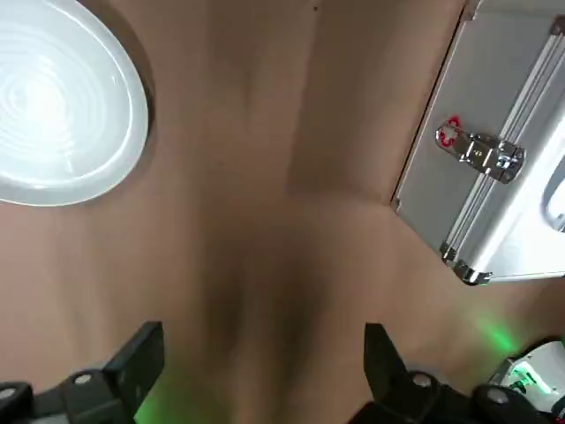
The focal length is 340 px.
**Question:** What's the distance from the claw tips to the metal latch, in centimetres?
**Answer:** 26.1 centimetres

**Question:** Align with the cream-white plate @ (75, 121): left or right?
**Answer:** left

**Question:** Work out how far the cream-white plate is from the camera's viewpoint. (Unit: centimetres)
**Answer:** 29.7 centimetres

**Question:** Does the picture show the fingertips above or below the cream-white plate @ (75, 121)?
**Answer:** below

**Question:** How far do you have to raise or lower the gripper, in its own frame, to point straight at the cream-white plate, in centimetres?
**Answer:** up: 11.5 centimetres

